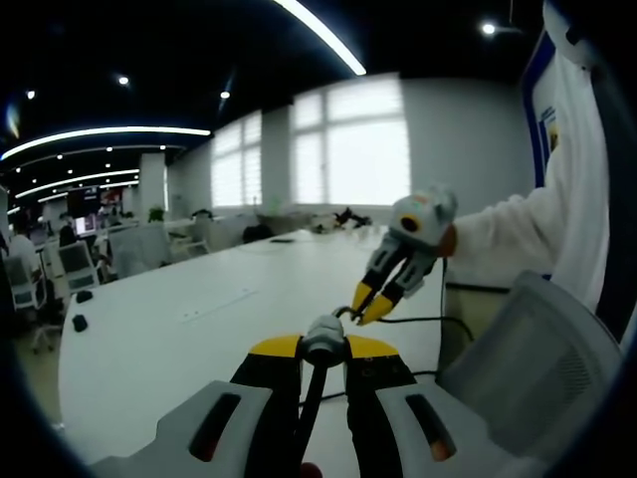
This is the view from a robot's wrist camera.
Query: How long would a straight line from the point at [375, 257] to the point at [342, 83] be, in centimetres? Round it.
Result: Close to 299 centimetres.
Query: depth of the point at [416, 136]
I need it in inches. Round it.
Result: 80 inches or so.
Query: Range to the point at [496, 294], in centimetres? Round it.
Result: Maybe 184 centimetres.
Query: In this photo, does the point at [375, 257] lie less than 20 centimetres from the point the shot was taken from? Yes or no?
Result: no
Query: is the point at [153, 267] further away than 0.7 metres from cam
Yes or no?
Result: yes
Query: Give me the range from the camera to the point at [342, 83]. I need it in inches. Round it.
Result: Somewhere near 91 inches.
